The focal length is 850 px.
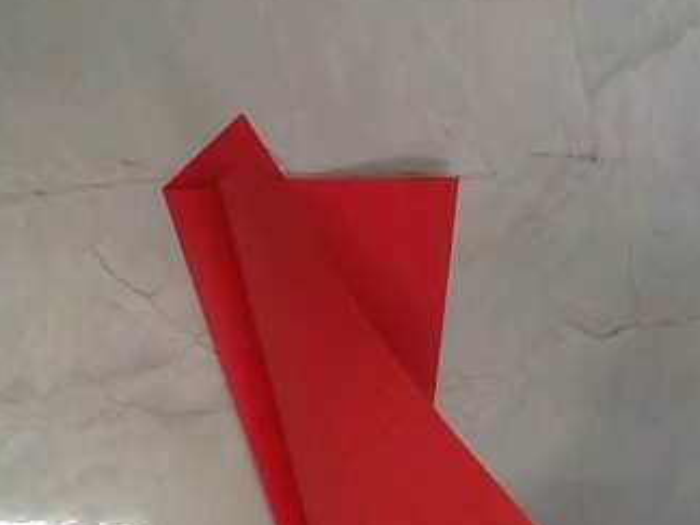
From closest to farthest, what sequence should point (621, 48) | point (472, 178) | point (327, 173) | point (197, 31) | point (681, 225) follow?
1. point (197, 31)
2. point (327, 173)
3. point (472, 178)
4. point (621, 48)
5. point (681, 225)

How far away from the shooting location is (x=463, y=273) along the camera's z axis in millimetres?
217

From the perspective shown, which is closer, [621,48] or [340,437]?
[340,437]

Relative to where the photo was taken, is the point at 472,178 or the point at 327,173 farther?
the point at 472,178

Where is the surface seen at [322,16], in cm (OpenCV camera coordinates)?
(-0.6, -5.0, 17.7)

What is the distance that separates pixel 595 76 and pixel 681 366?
106 mm

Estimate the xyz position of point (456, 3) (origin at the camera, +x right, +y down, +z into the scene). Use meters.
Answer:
(0.023, -0.058, 0.198)

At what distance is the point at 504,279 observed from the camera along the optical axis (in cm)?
22.7

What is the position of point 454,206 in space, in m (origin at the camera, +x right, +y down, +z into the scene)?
(0.024, -0.013, 0.206)

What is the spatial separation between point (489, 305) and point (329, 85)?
0.251ft

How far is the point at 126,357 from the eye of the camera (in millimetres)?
164

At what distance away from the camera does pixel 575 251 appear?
242mm

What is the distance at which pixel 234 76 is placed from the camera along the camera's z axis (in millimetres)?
167

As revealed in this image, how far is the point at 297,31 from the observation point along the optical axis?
174mm

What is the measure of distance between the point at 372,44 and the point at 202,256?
0.193 feet

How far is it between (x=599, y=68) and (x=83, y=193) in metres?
0.143

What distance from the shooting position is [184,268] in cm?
16.8

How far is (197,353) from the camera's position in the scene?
6.86 inches

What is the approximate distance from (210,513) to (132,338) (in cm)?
4.7

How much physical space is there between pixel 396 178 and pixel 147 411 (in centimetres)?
7.6

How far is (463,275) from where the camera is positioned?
218mm

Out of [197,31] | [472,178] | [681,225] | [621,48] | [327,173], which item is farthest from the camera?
[681,225]

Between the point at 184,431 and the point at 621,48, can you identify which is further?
the point at 621,48
